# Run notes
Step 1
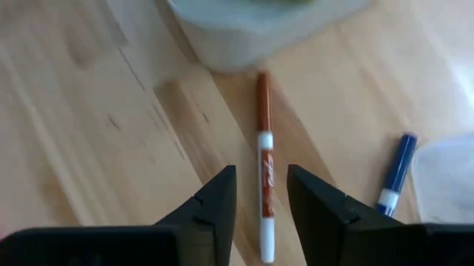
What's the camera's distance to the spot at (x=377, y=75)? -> 7.6 inches
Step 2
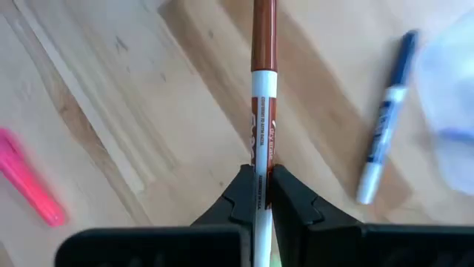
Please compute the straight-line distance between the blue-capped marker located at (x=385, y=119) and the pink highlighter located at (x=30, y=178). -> 10.2 inches
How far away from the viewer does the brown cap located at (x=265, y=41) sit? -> 3.8 inches
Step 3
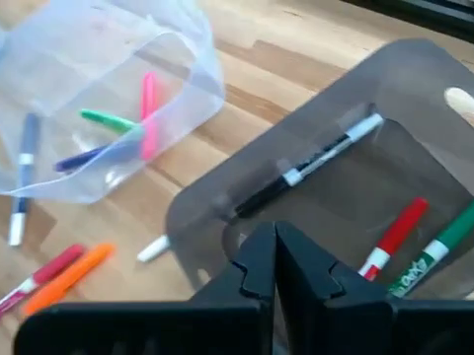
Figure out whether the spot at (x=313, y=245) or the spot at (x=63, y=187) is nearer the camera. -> the spot at (x=313, y=245)
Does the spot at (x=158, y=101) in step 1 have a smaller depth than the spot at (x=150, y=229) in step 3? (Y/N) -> Y
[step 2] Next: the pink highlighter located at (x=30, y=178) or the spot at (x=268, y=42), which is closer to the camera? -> the spot at (x=268, y=42)
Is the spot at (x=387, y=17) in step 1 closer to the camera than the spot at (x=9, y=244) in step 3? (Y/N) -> Y
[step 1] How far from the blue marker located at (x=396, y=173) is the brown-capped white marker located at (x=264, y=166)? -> 3.8 inches
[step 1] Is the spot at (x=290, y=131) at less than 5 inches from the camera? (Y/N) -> N
